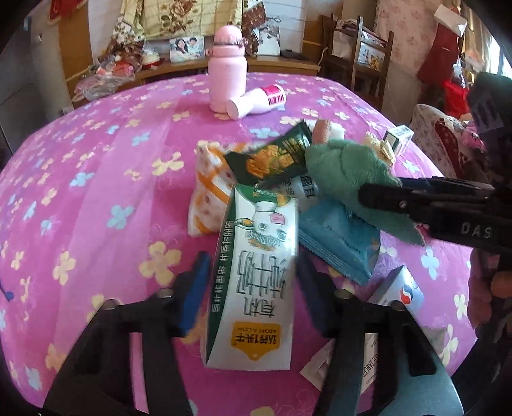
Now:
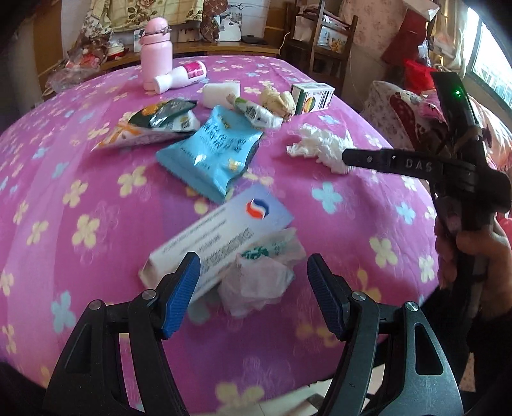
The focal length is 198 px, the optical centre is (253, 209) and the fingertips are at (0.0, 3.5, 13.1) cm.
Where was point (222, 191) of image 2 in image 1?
[368, 275]
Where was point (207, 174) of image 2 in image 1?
[358, 259]
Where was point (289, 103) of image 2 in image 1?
[395, 157]
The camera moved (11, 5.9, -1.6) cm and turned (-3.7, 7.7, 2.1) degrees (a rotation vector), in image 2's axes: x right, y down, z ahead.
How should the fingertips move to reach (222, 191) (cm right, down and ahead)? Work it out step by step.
In image 1: (368, 275)
Lens distortion: too large to triangulate
Estimated depth ≈ 17.4 cm
Right of the camera = (x - centre x) × depth / focal length = (222 - 253) × 17.4 / 198 = -2.7 cm
Down from the camera = (y - centre y) × depth / focal length = (191 - 209) × 17.4 / 198 = -1.6 cm
From the fingertips = (right, down, depth) - fingertips = (-2.7, -1.6, 17.4) - (0.0, 3.5, 13.1) = (-2.7, -5.1, 4.3) cm
Between the fingers? no
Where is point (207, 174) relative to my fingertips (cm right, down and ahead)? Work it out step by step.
In image 1: (358, 259)
Lens distortion: too large to triangulate
Estimated depth ≈ 17.1 cm
Right of the camera = (x - centre x) × depth / focal length = (207 - 253) × 17.1 / 198 = -4.0 cm
Down from the camera = (y - centre y) × depth / focal length = (174 - 209) × 17.1 / 198 = -3.0 cm
From the fingertips = (right, down, depth) - fingertips = (-4.0, -3.0, 17.1) - (0.0, 3.5, 13.1) = (-4.0, -6.5, 4.0) cm
Between the fingers? no
